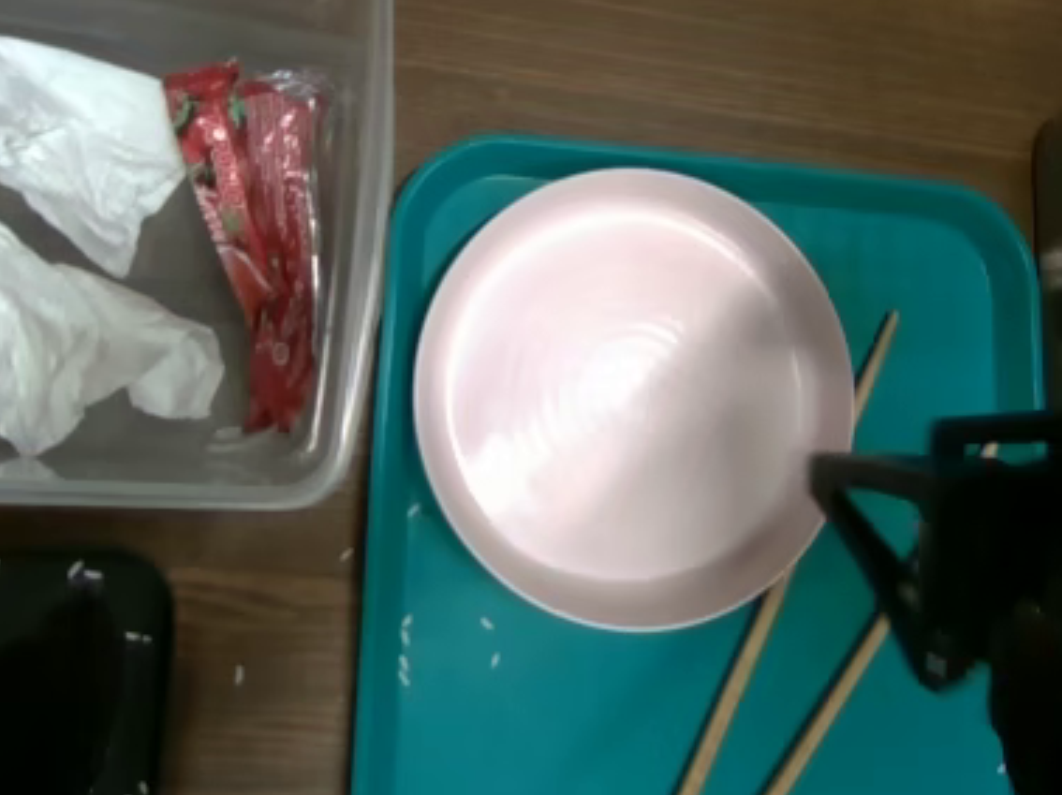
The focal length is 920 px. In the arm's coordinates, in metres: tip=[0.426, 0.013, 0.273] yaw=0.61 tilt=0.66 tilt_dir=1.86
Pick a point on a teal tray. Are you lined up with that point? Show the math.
Teal tray: at (554, 731)
Going straight down, the gripper lands at: (387, 508)
Offset right in the image ≈ 0.069 m
Offset up in the image ≈ -0.086 m
Image right, in the arm's axes = (cos(yaw), sin(yaw)) = (cos(0.61), sin(0.61)) = (0.820, 0.573)
Image up, in the arm's axes = (-sin(yaw), cos(yaw)) = (-0.573, 0.820)
Move = offset right × image right + offset up × image up = 0.069 × (0.820, 0.573) + (-0.086) × (-0.573, 0.820) = (0.106, -0.031) m
Goal = tip + move = (0.426, 0.013) + (0.106, -0.031) = (0.532, -0.018) m
Distance to move = √(0.106² + (-0.031)²) = 0.110 m
Lined up (within 0.02 m)? 0.110 ≥ 0.02, so no
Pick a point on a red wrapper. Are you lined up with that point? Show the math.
Red wrapper: at (251, 122)
Going straight down, the gripper lands at: (387, 508)
Offset right in the image ≈ -0.057 m
Offset up in the image ≈ 0.141 m
Image right, in the arm's axes = (cos(yaw), sin(yaw)) = (cos(0.61), sin(0.61)) = (0.820, 0.573)
Image up, in the arm's axes = (-sin(yaw), cos(yaw)) = (-0.573, 0.820)
Move = offset right × image right + offset up × image up = -0.057 × (0.820, 0.573) + 0.141 × (-0.573, 0.820) = (-0.128, 0.083) m
Goal = tip + move = (0.426, 0.013) + (-0.128, 0.083) = (0.298, 0.096) m
Distance to move = √((-0.128)² + 0.083²) = 0.153 m
Lined up (within 0.02 m)? 0.153 ≥ 0.02, so no
